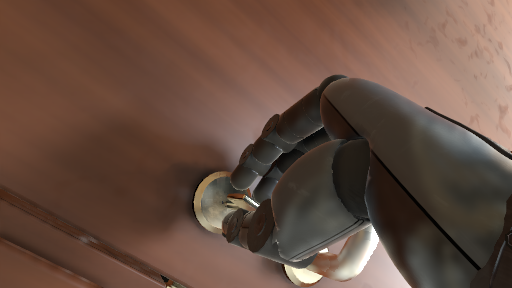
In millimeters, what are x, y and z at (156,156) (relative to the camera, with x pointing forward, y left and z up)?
(204, 70, -9)

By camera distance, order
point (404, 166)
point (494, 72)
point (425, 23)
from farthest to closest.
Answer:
point (494, 72), point (425, 23), point (404, 166)

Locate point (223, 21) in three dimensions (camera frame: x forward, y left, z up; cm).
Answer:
(24.4, 2.7, 10.4)

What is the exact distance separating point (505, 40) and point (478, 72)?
12.0 centimetres

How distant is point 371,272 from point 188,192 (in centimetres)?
19.3

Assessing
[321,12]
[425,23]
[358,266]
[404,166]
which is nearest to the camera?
[404,166]

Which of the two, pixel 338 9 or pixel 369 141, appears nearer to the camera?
pixel 369 141

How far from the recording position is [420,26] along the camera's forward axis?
371mm

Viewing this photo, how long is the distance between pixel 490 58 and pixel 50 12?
555 mm

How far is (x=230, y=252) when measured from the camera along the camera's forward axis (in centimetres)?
21.7

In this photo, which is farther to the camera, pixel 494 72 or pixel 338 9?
pixel 494 72

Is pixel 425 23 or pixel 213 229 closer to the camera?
pixel 213 229

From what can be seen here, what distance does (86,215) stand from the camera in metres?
0.18

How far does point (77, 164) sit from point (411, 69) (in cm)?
35.9

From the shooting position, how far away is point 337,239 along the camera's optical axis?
0.10 m

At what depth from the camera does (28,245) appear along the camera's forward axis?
0.546 ft

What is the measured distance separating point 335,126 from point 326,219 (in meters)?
0.04

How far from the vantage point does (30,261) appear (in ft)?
0.52

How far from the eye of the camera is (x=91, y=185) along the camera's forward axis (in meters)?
0.18

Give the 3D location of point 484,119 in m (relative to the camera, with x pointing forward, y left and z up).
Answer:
(0.407, -0.323, 0.035)

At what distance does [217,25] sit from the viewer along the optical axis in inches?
9.47

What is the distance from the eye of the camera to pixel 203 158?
0.717 ft

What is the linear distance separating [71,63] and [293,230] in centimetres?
18.1
